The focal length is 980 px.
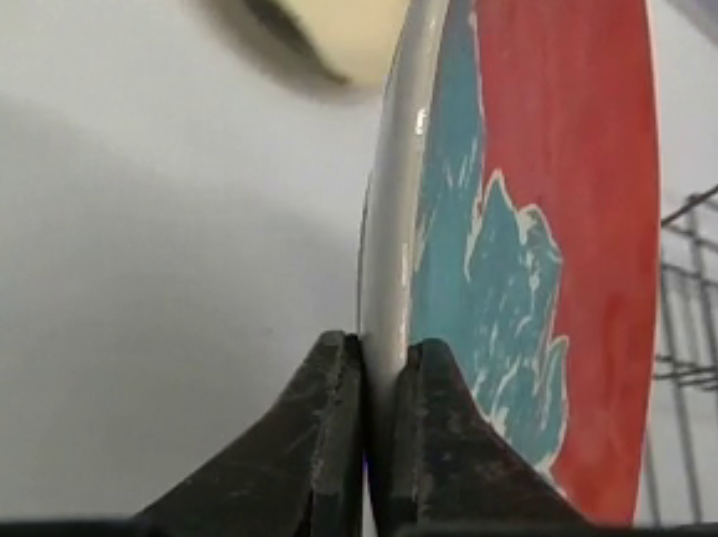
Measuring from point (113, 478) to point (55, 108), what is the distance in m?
0.126

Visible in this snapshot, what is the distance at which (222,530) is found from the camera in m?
0.078

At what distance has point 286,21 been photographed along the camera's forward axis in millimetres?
428

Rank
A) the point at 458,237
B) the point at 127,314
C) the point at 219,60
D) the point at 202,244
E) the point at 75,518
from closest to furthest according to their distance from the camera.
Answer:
the point at 458,237
the point at 75,518
the point at 127,314
the point at 202,244
the point at 219,60

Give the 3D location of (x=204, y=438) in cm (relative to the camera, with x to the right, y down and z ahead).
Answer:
(-5.3, 5.9, 34.5)

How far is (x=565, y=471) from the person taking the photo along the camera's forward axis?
271mm

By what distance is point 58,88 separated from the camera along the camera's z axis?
0.341 metres

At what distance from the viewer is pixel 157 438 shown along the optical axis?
1.086 feet

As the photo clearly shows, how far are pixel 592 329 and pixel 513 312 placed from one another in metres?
0.052

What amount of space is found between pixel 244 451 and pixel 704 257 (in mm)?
624

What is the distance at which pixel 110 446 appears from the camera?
319 mm

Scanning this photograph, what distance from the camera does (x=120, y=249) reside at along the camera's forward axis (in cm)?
34.2

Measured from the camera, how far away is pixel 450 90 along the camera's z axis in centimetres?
17.8

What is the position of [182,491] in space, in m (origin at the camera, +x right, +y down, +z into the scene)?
(-0.016, 0.020, 0.090)

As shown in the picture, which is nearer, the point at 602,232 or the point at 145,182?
the point at 602,232

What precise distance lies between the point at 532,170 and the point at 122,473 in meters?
0.173

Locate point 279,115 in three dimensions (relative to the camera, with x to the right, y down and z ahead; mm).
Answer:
(-33, -65, 414)

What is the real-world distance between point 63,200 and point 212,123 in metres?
0.076

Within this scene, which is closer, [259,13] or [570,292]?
[570,292]

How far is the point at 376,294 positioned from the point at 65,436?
211 millimetres

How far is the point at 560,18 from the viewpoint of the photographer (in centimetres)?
22.0

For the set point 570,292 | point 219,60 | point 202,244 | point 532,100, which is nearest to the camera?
point 532,100
